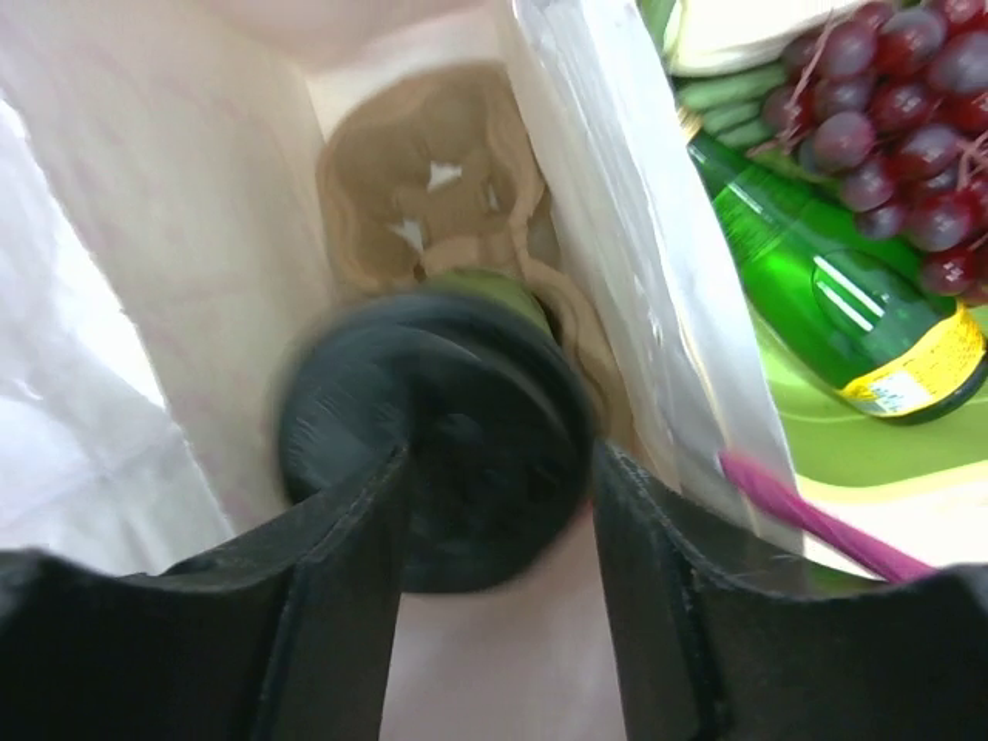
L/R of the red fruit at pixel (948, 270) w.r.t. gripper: right
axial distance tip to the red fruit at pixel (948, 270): 10.7 centimetres
